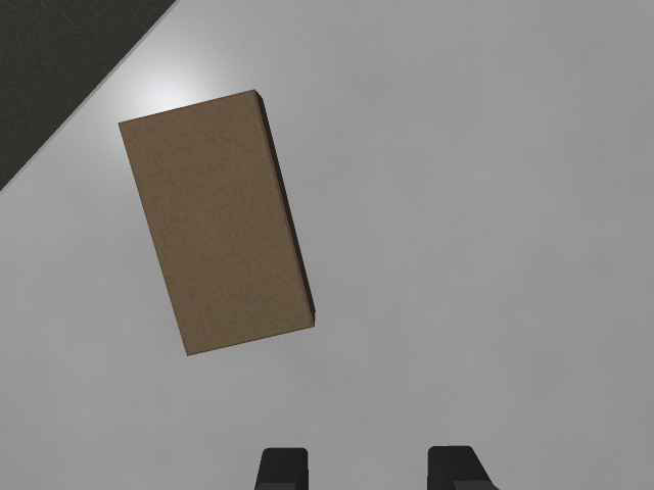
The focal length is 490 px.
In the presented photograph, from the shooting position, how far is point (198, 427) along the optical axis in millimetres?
189

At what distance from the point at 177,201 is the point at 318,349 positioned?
0.076 metres

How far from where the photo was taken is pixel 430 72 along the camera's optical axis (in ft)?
0.556

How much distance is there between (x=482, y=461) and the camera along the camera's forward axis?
19.2 centimetres

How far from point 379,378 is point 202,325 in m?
0.071

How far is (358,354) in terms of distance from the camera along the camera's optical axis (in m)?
0.185

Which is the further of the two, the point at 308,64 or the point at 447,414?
the point at 447,414

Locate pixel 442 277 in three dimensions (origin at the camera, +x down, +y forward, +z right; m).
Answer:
(0.012, 0.181, 0.043)

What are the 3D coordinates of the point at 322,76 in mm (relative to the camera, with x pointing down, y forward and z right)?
(-59, 169, -2)

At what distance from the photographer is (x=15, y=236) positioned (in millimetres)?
177

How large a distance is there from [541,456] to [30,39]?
0.648 meters

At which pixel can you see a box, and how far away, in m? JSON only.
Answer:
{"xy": [220, 222], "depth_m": 0.156}

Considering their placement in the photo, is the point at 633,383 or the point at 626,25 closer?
the point at 626,25

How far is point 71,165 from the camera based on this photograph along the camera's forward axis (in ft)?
0.569

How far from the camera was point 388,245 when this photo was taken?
179 mm

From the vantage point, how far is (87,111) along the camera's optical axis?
171 mm

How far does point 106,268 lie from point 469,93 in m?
0.145
